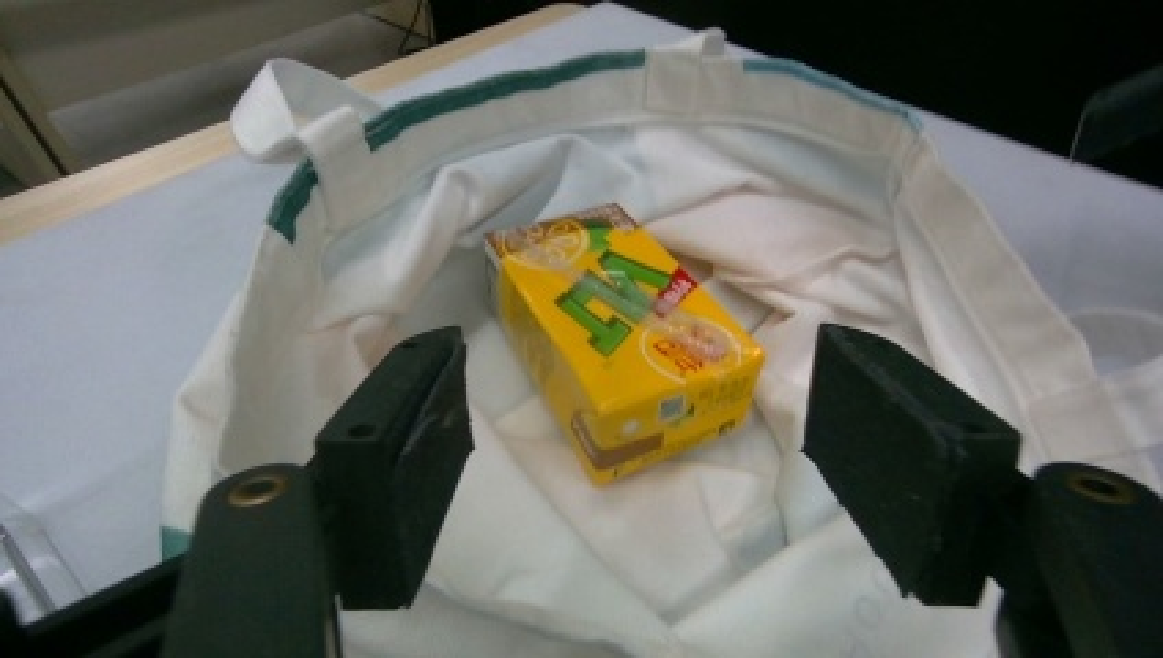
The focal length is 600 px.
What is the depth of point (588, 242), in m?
0.242
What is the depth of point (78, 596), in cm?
18.1
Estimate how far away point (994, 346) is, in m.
0.218
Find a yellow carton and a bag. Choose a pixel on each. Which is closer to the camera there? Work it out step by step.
Yellow carton: pixel (640, 357), depth ~ 19.7 cm
Bag: pixel (777, 171), depth ~ 29.1 cm
Depths: 19.7 < 29.1
Closer to the camera: yellow carton
